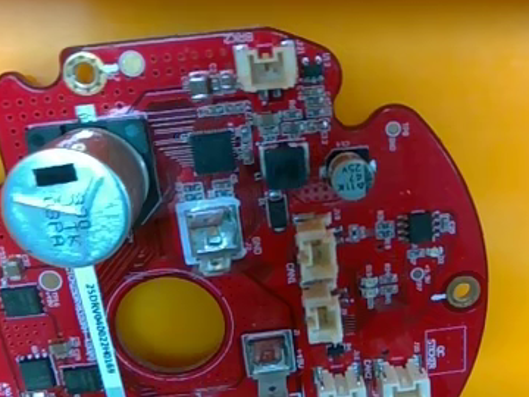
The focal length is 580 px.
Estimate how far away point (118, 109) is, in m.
0.085
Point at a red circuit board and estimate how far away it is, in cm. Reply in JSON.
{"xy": [403, 305], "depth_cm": 9.9}
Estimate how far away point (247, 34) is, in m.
0.082
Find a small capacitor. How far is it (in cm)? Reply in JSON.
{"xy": [80, 197], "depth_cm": 7.2}
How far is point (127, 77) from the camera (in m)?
0.083
